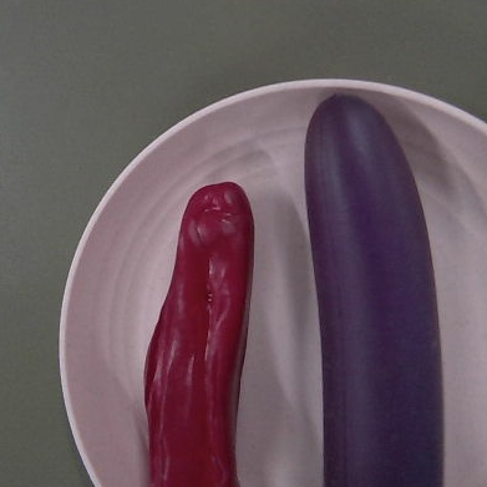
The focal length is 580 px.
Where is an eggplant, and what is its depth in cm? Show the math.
Location: (368, 231)
Edge pixels: (318, 297), (434, 290)
Apparent size = √((434 - 318)² + (297 - 290)²) = 116 px
Real size ≈ 3.7 cm
Distance = focal length × real size / apparent size = 580 × 3.7 / 116 = 18.5 cm
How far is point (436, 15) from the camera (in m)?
0.224
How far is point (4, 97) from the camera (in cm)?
27.5
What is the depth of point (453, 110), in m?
0.193
